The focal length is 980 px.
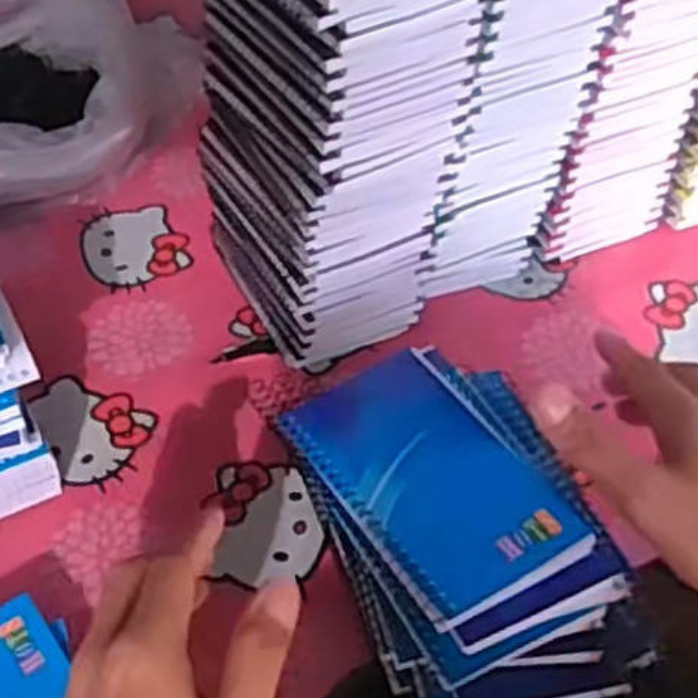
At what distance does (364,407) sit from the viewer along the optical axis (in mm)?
487

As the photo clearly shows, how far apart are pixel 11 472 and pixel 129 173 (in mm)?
309

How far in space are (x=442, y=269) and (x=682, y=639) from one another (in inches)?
10.27

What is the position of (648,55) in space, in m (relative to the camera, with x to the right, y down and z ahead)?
(0.172, -0.171, 0.605)

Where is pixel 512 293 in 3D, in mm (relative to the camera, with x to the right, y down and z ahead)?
(109, -38, 688)

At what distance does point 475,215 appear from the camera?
24.59 inches

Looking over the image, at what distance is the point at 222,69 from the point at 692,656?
38.8cm

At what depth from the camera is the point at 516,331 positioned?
2.150 feet

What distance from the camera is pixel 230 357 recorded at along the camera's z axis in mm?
625

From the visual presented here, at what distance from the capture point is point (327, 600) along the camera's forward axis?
514 mm

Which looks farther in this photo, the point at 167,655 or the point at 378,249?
the point at 378,249

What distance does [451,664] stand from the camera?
0.428m

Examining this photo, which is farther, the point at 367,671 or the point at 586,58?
the point at 586,58

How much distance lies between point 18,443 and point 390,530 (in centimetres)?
19.1

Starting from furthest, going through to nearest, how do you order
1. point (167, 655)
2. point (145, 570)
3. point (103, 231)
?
1. point (103, 231)
2. point (145, 570)
3. point (167, 655)

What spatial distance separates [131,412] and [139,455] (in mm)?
33

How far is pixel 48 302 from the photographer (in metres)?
0.649

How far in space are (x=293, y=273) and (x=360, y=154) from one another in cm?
9.6

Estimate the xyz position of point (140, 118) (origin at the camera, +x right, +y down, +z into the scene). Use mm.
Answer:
(-158, -175, 737)

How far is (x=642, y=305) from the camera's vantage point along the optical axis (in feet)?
2.231

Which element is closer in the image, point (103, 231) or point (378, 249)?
point (378, 249)

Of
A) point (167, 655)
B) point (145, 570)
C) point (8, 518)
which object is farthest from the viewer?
point (8, 518)

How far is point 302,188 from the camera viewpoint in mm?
524
